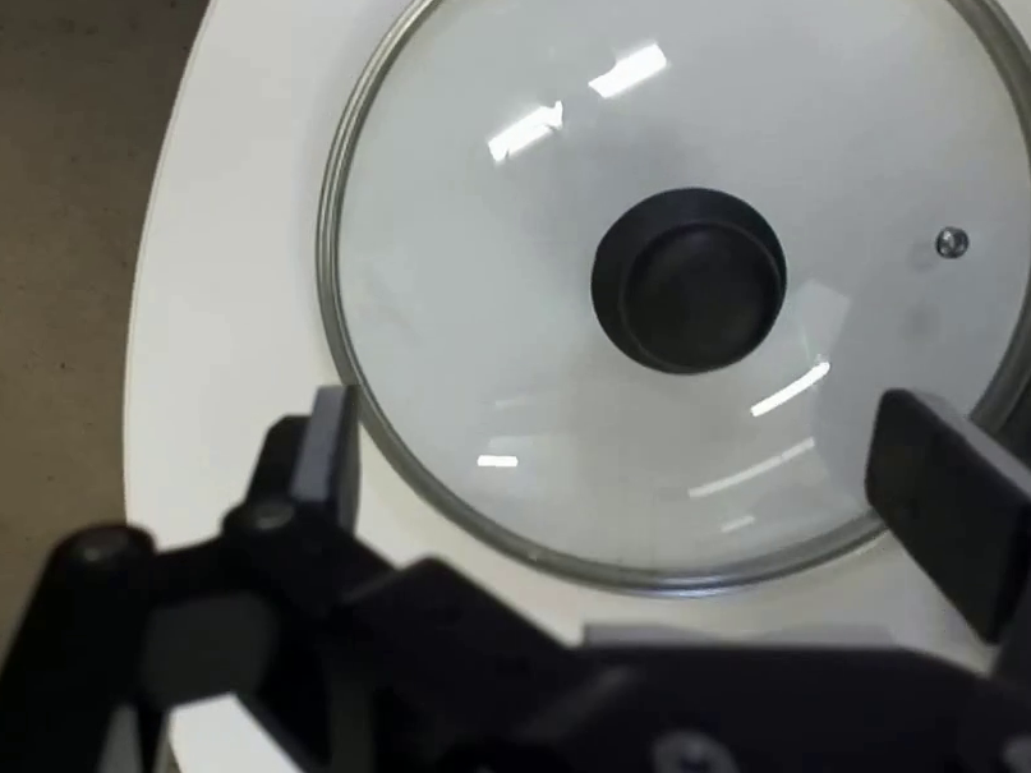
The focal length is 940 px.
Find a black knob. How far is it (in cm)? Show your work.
Position in the image: (686, 260)
Endpoints: (592, 281), (785, 281)
Span in the image = 785 − 592 = 193 px
Real span ≈ 5.6 cm
Depth = focal length × real span / span in the image = 940 × 5.6 / 193 = 27.3 cm
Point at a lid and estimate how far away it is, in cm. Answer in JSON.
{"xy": [698, 202], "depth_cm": 27.6}
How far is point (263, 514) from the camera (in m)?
0.114
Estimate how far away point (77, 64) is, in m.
1.110
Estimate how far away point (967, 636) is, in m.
0.363
